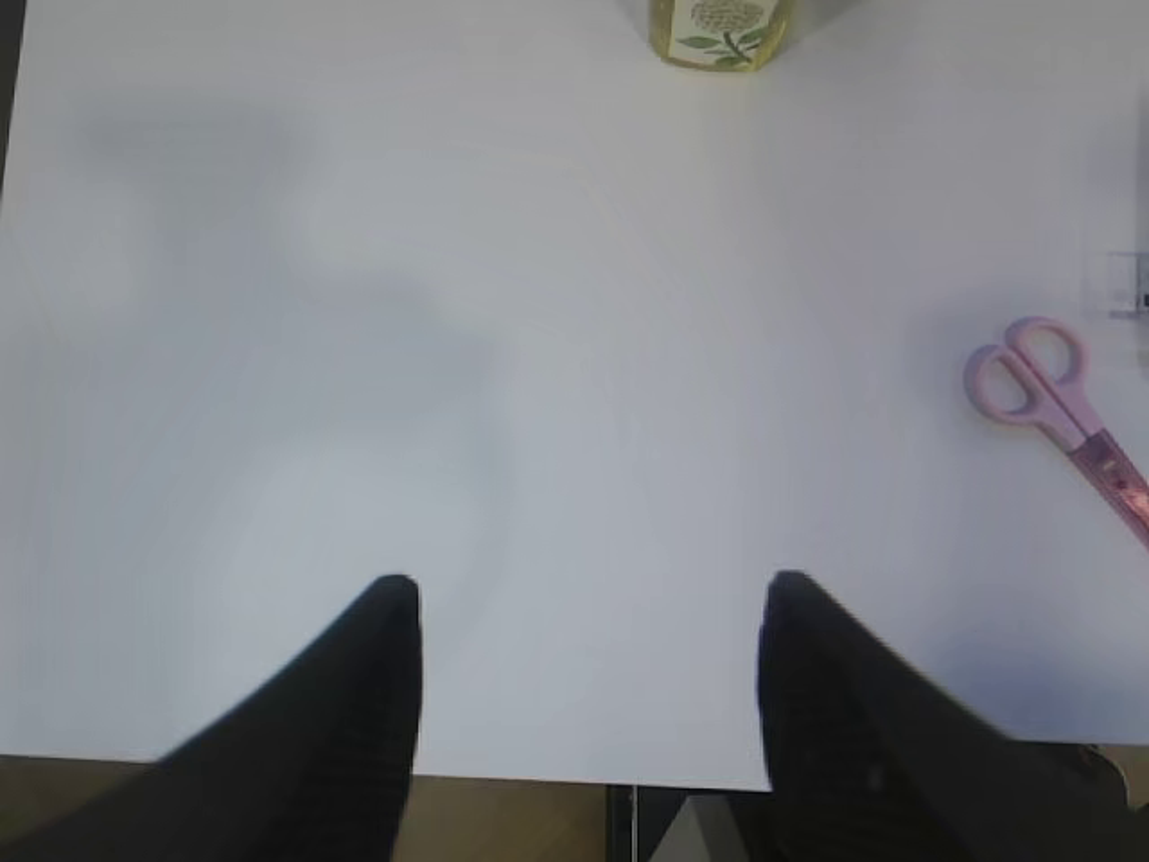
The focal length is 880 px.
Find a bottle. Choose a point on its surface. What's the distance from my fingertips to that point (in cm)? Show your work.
Where the fingertips would meet: pixel (591, 635), depth ≈ 12.0 cm
Bottle: pixel (701, 35), depth ≈ 37.2 cm
Ahead = object depth - fingertip depth = 37.2 - 12.0 = 25.2 cm
Right of the fingertips ≈ 5.1 cm
Down from the fingertips ≈ -18.6 cm
Straight-line distance = √(ahead² + right² + down²) = √(25.2² + 5.1² + (-18.6)²) = 31.7 cm
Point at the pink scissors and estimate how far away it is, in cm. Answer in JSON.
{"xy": [1054, 404], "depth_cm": 38.2}
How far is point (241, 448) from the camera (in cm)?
39.1
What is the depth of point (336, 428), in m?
0.391
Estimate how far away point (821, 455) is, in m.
0.386
